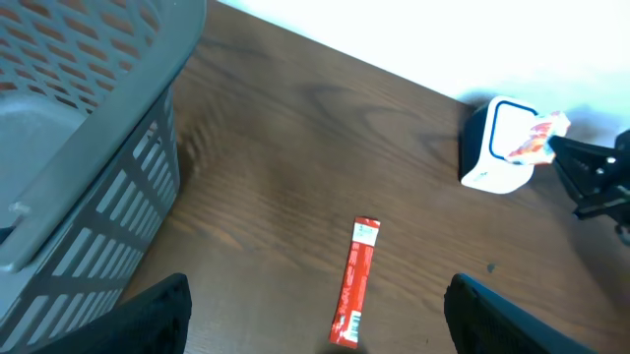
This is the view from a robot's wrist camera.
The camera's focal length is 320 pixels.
(1) Gripper-frame vertical error to the red packet?
Solution: 26.0 cm down.
(2) Give the lateral move that would center the gripper on the red packet.
Solution: 3.3 cm right.
(3) What's the approach-axis offset to the red packet from the fingertips?
Solution: 18.7 cm.
